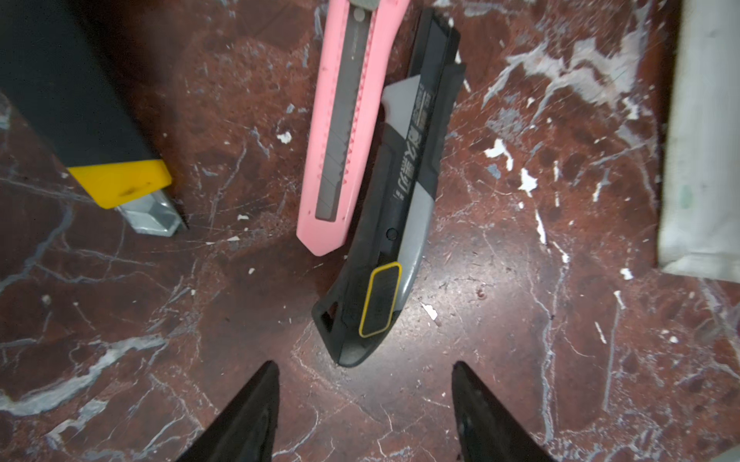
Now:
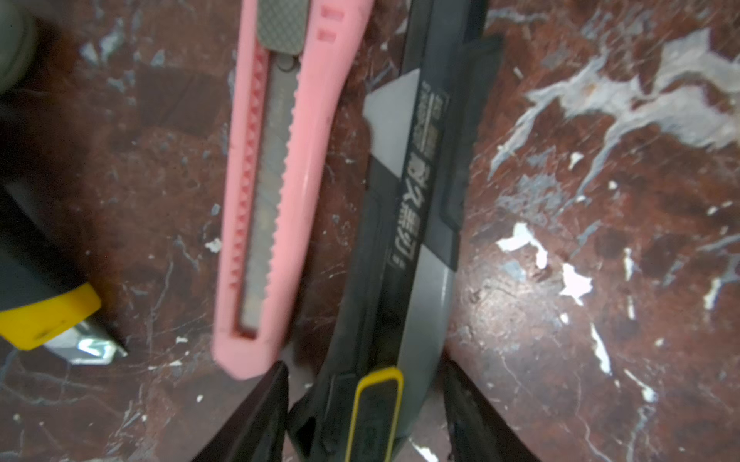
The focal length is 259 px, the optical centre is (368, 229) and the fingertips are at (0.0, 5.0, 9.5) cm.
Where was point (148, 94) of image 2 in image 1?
[247, 11]
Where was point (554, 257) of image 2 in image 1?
[516, 163]
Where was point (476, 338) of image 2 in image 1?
[468, 219]
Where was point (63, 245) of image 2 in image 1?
[144, 125]
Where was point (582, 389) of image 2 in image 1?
[529, 255]
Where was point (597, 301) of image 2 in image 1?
[539, 194]
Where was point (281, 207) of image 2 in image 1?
[357, 116]
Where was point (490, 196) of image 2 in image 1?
[482, 120]
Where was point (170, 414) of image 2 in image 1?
[220, 287]
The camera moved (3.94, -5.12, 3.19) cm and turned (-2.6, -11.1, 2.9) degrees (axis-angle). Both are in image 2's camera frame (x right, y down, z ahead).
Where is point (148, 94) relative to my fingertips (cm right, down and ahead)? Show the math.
In image 1: (247, 11)
Lens distortion: small
Corrected for the turn = (247, 11) rotated by (2.6, 11.1, -2.9) degrees = (290, 12)
Disparity in x = 290 - 148 = 142 px
Pixels from centre = 290 - 368 = -78 px
Depth = (focal length * move right - pixels from centre * move ahead) / disparity = (259 * 3.94 - (-78) * 3.19) / 142 = (1020.46 - (-248.82)) / 142 = 1269.28 / 142 = 8.9 cm
Right of the camera: about -7.6 cm
Down from the camera: about -4.4 cm
Offset = (right, down, depth) - fingertips = (-7.6, -4.4, 8.9) - (0.0, 5.0, 9.5) = (-7.6, -9.4, -0.6) cm
Would the fingertips close on that exact spot? no
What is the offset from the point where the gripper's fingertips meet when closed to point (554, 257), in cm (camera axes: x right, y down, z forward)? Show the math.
In image 1: (516, 163)
Lens distortion: small
Corrected for the turn = (516, 163) rotated by (2.6, 11.1, -2.9) degrees = (590, 129)
Disparity in y = 129 - 257 = -128 px
Pixels from centre = 129 - 229 = -100 px
Depth = (focal length * move down - pixels from centre * move ahead) / disparity = (259 * (-5.12) - (-100) * 3.19) / (-128) = (-1326.08 - (-319)) / (-128) = -1007.08 / (-128) = 7.9 cm
Right of the camera = (x - centre x) * depth / focal length = (554 - 368) * 7.9 / 259 = 5.7 cm
Down from the camera = (y - centre y) * depth / focal length = (257 - 229) * 7.9 / 259 = 0.9 cm
Offset = (right, down, depth) - fingertips = (5.7, 0.9, 7.9) - (0.0, 5.0, 9.5) = (5.7, -4.1, -1.6) cm
Would the fingertips close on that exact spot? no
